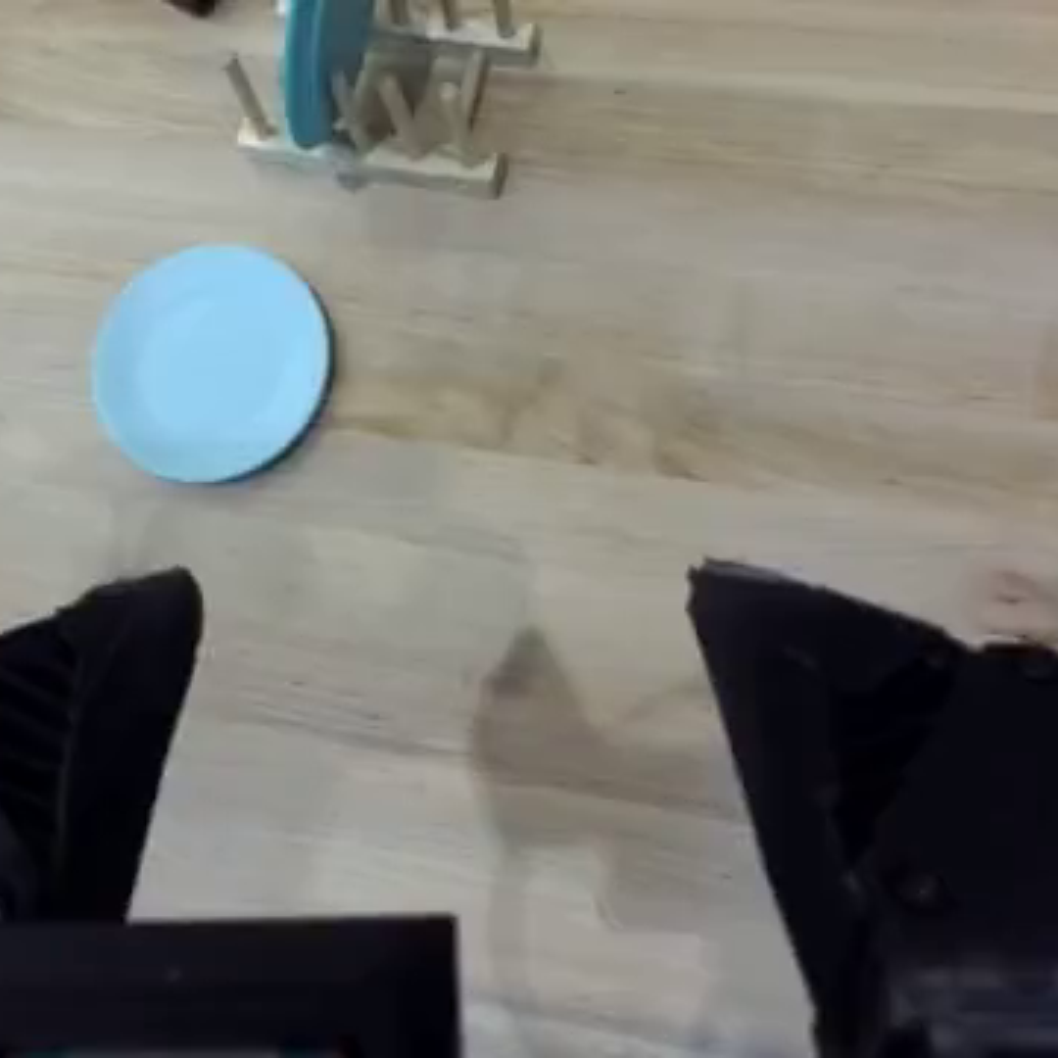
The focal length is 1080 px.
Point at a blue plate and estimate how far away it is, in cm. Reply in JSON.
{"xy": [213, 357], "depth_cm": 50.1}
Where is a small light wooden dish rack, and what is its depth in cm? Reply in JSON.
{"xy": [404, 145], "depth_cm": 49.2}
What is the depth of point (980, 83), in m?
0.470
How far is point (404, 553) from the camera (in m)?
0.474
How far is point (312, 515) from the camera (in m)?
0.484
